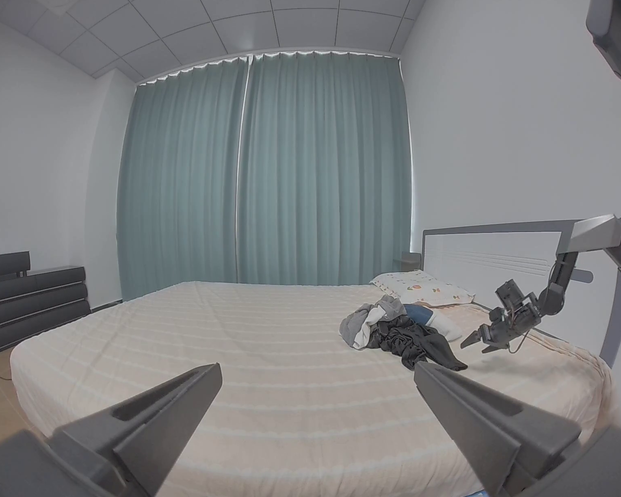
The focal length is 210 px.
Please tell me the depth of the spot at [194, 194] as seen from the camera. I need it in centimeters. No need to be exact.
201cm
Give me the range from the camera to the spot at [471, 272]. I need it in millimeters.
1007mm
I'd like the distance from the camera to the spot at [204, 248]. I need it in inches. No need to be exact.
80in
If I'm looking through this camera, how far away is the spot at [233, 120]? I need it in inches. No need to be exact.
77in
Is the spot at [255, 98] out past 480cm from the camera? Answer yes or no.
No
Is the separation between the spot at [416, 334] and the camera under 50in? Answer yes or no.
Yes
